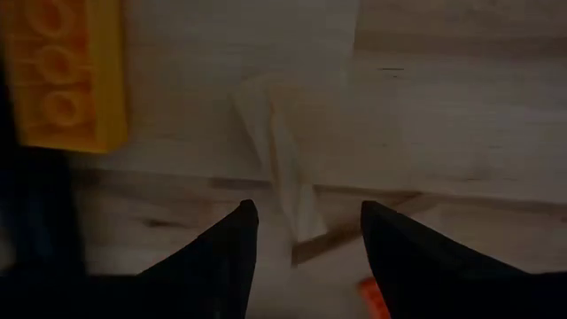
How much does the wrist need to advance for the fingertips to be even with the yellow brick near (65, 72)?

Around 1.5 cm to go.

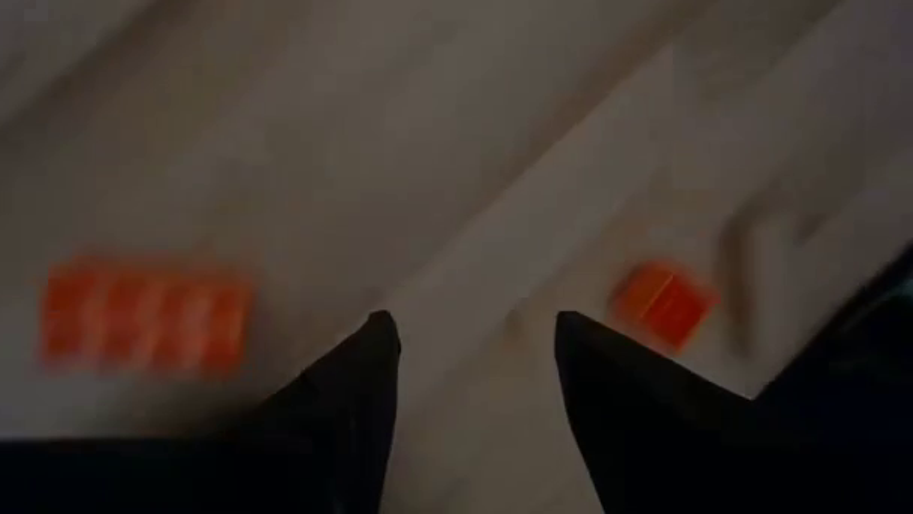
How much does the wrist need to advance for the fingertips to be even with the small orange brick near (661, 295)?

Around 10.5 cm to go.

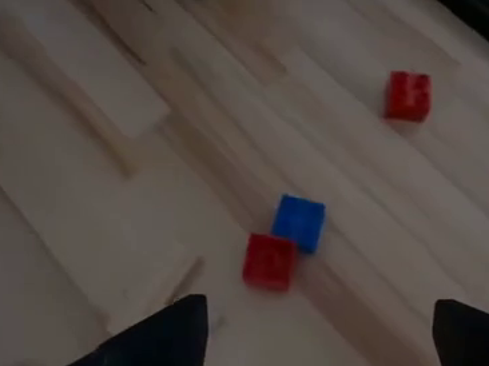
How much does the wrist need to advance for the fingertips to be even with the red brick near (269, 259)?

Around 16.7 cm to go.

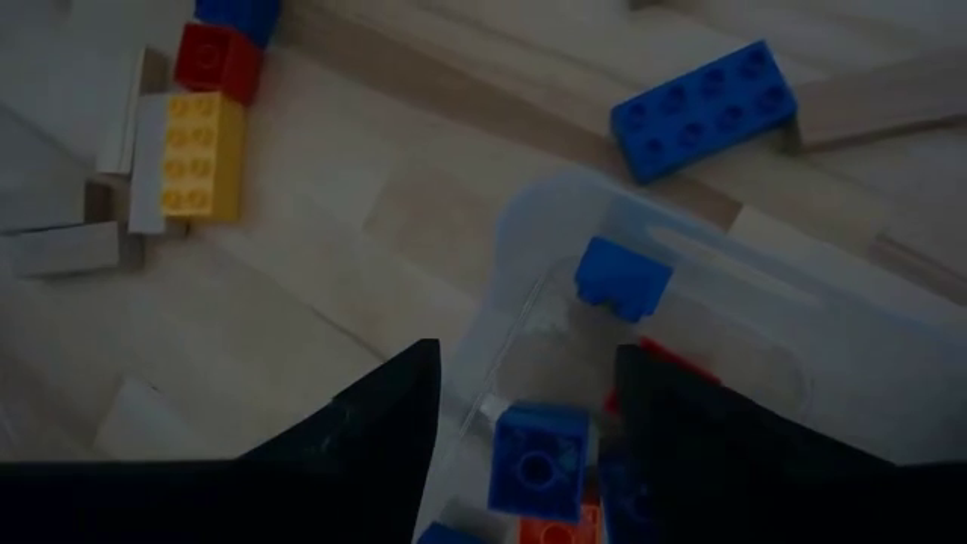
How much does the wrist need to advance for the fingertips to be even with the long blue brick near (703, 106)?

Around 10.9 cm to go.

